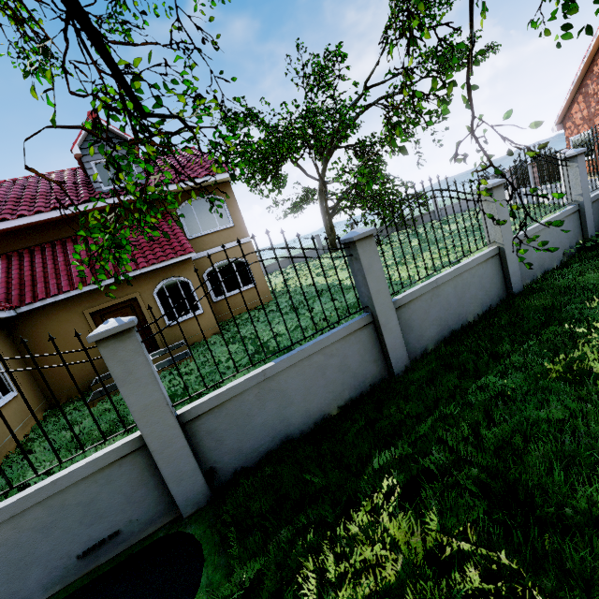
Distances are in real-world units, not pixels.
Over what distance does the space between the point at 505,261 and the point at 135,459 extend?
24.8 feet

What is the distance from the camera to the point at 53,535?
3250mm

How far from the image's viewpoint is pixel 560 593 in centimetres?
195

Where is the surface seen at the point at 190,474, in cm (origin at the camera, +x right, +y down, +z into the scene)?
(-136, 219, 373)

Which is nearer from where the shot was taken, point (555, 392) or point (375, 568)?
point (375, 568)

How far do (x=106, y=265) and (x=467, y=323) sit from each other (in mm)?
6553

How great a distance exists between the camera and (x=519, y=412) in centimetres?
337

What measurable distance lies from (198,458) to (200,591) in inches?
52.4

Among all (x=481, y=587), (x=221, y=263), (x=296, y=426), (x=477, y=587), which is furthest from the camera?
(x=221, y=263)

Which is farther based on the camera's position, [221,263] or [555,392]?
[221,263]

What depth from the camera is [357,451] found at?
3.69 meters

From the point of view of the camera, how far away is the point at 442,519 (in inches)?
107

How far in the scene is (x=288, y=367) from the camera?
14.5 feet

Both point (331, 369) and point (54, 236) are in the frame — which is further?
point (54, 236)

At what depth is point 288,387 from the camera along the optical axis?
442 centimetres

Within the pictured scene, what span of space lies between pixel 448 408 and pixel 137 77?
5.57 meters

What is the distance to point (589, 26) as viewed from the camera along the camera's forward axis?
3.59 m

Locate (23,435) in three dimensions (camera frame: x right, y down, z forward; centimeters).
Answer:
(-687, 339, 746)

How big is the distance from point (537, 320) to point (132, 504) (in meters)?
6.69

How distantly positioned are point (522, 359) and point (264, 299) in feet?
38.6

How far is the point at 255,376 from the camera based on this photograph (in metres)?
4.18

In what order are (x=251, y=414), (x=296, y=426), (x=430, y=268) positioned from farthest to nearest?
(x=430, y=268) → (x=296, y=426) → (x=251, y=414)

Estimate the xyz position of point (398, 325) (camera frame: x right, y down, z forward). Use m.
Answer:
(1.70, 0.44, 5.16)
